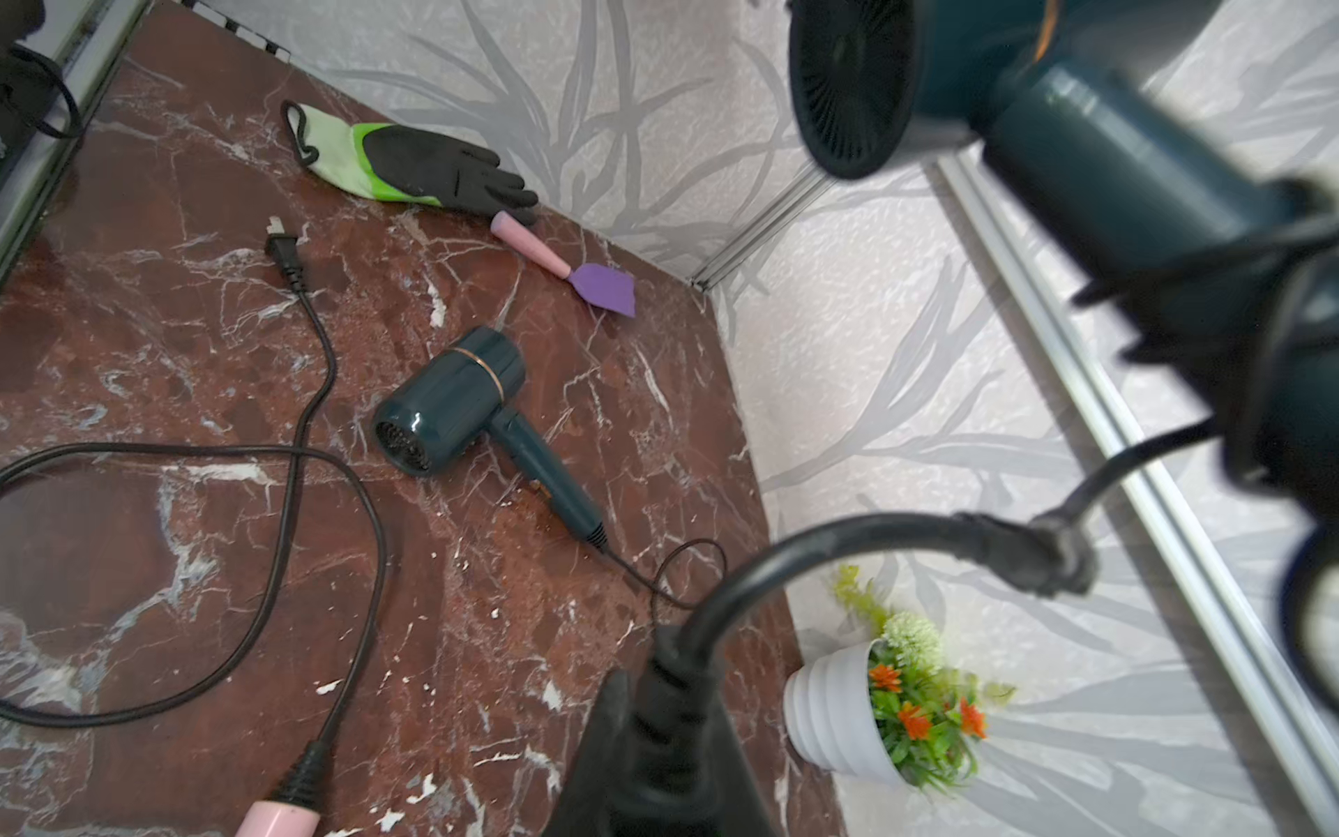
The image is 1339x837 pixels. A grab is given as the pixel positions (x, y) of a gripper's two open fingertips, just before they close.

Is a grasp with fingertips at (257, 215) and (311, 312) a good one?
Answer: Yes

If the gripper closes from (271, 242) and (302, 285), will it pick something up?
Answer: No

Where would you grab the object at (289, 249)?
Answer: [[258, 268], [312, 261]]

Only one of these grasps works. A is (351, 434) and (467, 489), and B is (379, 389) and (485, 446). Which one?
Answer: B

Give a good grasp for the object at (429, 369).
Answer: [[400, 373], [479, 451]]

